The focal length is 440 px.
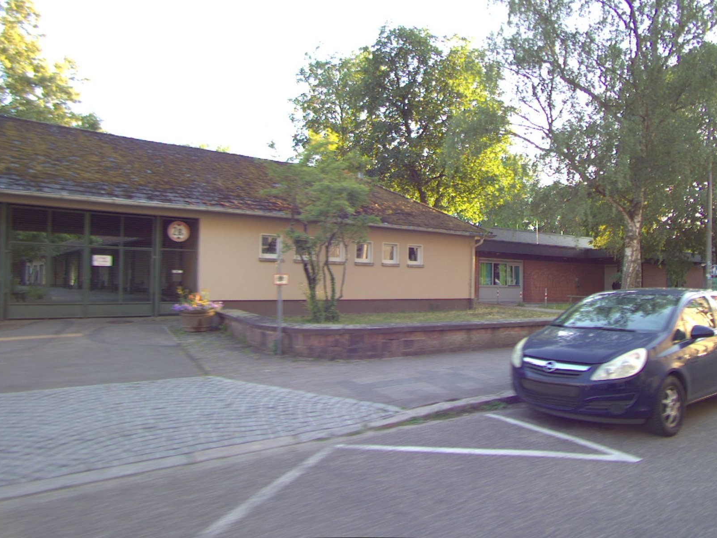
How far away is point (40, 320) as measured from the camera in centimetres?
1100

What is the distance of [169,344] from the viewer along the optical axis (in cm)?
843

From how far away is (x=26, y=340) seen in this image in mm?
8272

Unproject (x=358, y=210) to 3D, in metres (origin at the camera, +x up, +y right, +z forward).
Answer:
(2.15, 0.00, 16.85)

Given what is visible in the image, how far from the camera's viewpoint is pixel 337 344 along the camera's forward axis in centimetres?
776

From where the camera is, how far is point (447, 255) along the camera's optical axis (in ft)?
62.0

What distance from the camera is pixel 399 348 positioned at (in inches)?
322

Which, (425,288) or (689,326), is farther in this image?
(425,288)

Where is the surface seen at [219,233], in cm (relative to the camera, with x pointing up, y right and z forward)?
(107, -440, 1402)

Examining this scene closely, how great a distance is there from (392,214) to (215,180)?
666 cm

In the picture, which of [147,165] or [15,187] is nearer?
[15,187]

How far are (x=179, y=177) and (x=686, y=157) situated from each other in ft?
48.8

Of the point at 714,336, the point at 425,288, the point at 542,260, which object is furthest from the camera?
the point at 542,260

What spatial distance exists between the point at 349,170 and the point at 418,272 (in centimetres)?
751

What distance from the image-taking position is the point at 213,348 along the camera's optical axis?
8.17m

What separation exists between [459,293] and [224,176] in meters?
10.7

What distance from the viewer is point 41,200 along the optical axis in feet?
38.4

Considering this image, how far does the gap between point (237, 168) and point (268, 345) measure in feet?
35.3

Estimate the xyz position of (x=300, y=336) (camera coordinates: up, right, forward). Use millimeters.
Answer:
(-1160, -1043, 7858)

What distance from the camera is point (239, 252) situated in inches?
566

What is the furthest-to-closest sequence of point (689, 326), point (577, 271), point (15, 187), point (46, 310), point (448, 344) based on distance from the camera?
point (577, 271)
point (46, 310)
point (15, 187)
point (448, 344)
point (689, 326)

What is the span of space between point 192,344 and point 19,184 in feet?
22.1

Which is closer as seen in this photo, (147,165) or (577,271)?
(147,165)
